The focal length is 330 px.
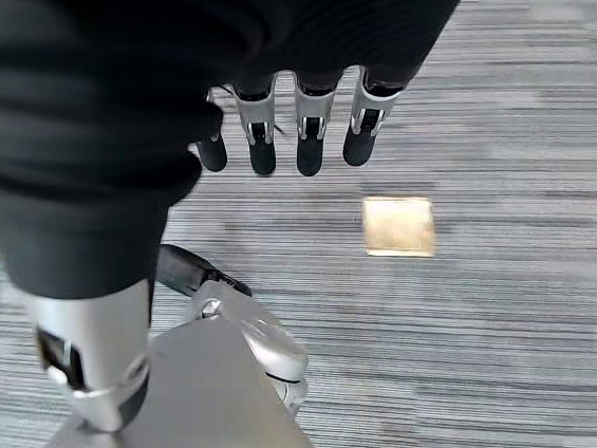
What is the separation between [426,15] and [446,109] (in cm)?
64.1

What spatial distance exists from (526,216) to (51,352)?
70.1cm

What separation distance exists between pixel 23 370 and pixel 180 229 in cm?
35.0

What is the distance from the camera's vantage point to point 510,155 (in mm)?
630

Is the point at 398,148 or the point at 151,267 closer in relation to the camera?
the point at 151,267

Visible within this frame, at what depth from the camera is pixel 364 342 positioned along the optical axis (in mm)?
549

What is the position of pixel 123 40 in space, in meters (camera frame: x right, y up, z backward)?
(-0.024, 0.025, -0.046)

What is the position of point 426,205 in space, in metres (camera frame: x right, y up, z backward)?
(0.218, 0.030, -0.593)

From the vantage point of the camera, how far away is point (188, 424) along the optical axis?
9.2cm

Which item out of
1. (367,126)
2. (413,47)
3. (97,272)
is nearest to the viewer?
(97,272)

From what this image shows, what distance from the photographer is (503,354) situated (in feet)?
1.81

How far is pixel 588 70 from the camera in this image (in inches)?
26.57

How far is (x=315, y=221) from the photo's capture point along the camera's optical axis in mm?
593

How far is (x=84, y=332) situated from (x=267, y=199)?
54.2cm

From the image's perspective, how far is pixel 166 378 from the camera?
0.11m

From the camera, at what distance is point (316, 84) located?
12.5 cm

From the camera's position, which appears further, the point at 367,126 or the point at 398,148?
the point at 398,148
